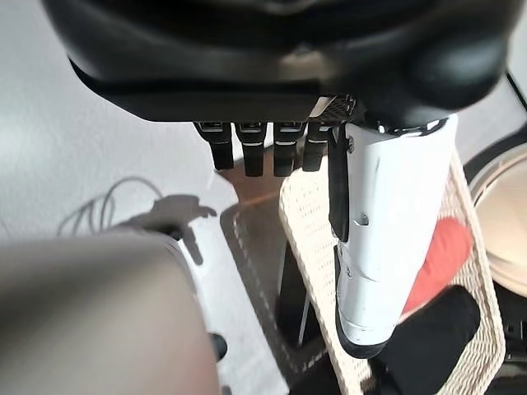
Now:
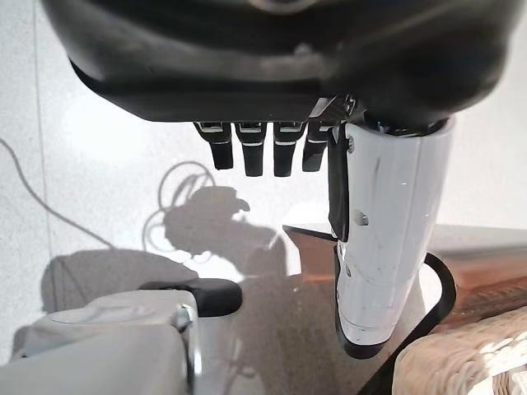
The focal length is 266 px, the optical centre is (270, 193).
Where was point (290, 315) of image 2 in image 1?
[241, 227]
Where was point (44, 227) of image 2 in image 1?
out of view
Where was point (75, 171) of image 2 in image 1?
[8, 158]
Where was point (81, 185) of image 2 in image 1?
[20, 169]
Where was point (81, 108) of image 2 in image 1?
out of view
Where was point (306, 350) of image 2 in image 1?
[260, 248]
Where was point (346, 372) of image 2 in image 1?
[293, 255]
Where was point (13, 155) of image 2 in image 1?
out of view
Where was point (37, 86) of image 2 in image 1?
out of view
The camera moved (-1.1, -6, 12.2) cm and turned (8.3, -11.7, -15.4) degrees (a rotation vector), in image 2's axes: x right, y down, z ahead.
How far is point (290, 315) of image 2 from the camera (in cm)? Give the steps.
Match in image 1: (241, 227)
Lens distortion: small
With the camera's turn undone = (241, 227) rotated by (-8.3, 11.7, 15.4) degrees = (281, 265)
Shift in y = 265 - 315 = -50 px
Pixels from centre = 265 - 193 = 72 px
Depth = (focal length * move down - pixels from centre * move ahead) / shift = (266 * (-6) - 72 * 12.2) / (-50) = (-1596 - 878.4) / (-50) = -2474.4 / (-50) = 49.5 cm
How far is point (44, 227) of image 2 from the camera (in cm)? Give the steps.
Match in image 1: out of view, so can't triangulate
Estimated depth ~ 43.3 cm
